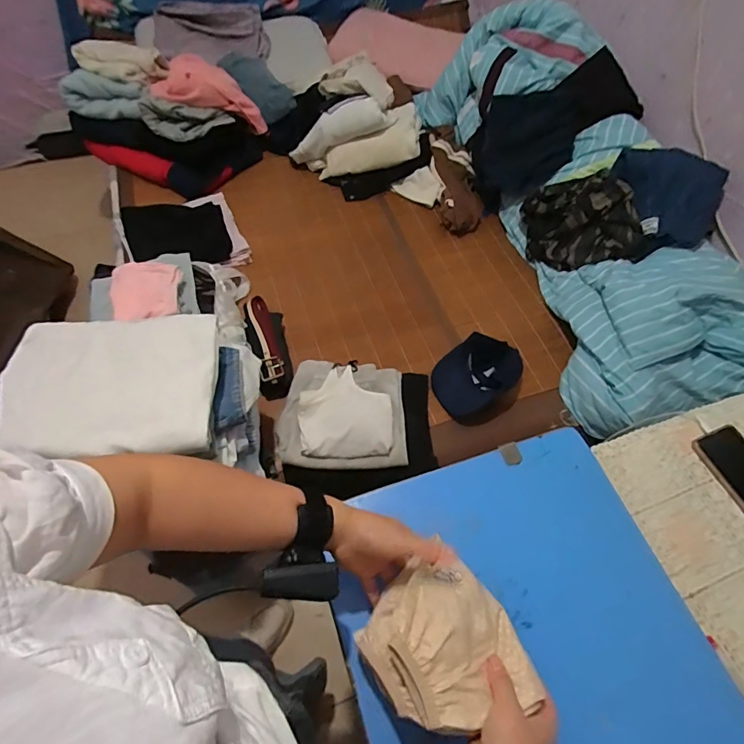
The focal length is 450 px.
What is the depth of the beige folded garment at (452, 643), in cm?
43.4
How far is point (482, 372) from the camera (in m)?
1.02
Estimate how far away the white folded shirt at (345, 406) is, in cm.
93.1
